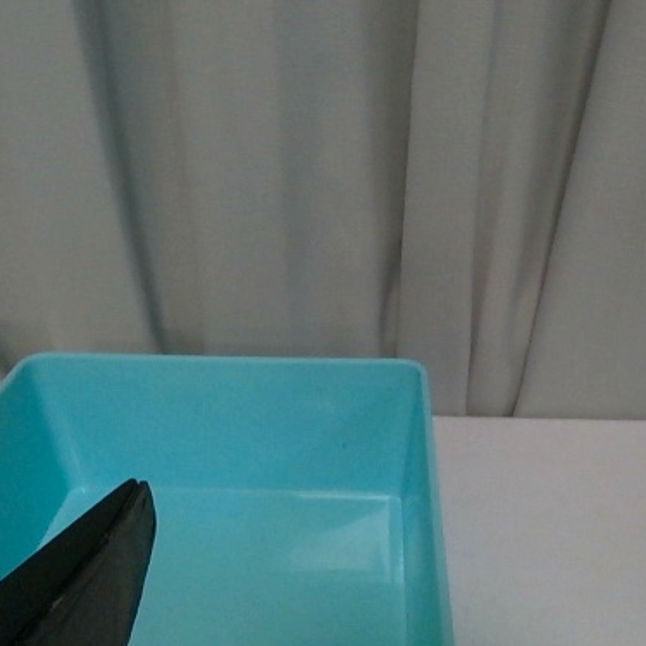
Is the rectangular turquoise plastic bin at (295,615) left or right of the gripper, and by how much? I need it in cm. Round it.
4cm left
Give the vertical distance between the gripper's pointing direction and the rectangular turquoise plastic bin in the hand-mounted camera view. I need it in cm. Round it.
25cm down
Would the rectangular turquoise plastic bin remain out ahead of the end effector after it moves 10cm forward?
Yes
